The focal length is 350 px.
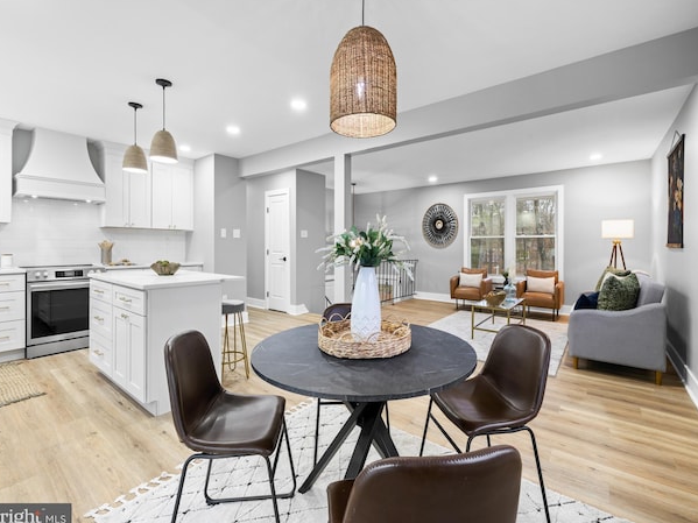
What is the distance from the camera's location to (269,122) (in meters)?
4.03

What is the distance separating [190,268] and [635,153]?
22.5ft

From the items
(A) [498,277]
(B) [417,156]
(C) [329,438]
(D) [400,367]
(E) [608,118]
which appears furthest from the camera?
(A) [498,277]

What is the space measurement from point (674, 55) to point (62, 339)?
5.99m

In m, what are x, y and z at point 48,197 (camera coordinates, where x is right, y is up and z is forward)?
(-3.60, 0.77, 4.26)

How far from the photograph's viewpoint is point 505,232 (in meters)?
6.93

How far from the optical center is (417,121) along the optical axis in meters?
3.56

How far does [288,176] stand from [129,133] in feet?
7.44

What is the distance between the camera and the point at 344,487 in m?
1.05

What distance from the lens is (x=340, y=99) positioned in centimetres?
145

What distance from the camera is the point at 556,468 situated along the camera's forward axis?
1.93m

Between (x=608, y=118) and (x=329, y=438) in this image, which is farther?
(x=608, y=118)

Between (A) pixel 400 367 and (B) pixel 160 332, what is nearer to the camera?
(A) pixel 400 367

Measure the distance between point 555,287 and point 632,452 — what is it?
4061 mm

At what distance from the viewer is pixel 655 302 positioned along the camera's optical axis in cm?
320

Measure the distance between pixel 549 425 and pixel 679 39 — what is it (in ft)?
8.94

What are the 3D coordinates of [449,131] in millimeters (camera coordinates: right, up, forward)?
(976, 1268, 3361)

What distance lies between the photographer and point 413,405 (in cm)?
268

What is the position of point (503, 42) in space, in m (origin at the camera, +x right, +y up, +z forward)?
(1.08, 1.52, 2.39)

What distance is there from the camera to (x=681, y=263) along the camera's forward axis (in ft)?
10.8

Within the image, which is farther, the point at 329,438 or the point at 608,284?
the point at 608,284

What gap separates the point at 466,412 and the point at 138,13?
2925 mm

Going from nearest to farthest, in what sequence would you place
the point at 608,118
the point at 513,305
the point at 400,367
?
the point at 400,367 → the point at 608,118 → the point at 513,305
